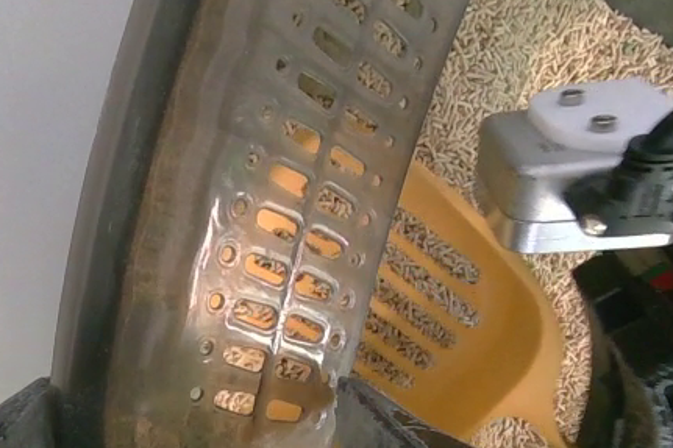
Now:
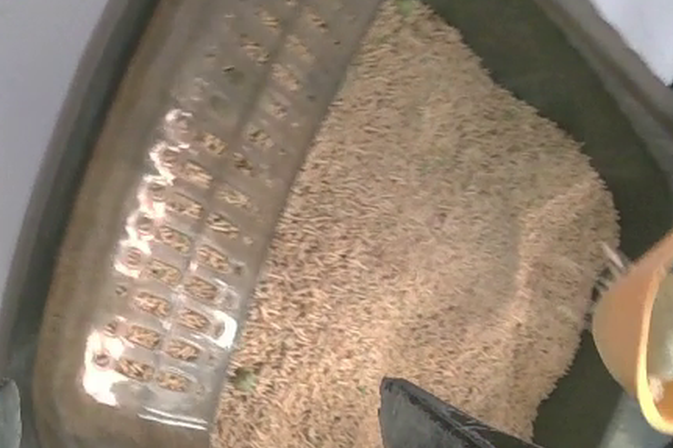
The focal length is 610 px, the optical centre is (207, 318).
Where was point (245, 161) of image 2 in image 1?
moved
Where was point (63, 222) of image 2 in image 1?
moved
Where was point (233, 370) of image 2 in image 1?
hidden
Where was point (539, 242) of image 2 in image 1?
hidden
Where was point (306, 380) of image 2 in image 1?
hidden
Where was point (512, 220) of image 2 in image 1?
hidden
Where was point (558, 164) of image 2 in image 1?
out of view
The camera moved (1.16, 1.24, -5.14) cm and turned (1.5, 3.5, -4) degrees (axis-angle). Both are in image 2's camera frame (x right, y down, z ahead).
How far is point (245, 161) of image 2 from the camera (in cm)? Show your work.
In image 1: it moved, so can't triangulate
Depth ≈ 18.5 cm
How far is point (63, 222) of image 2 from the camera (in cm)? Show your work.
In image 1: it moved, so can't triangulate
Depth ≈ 16.4 cm
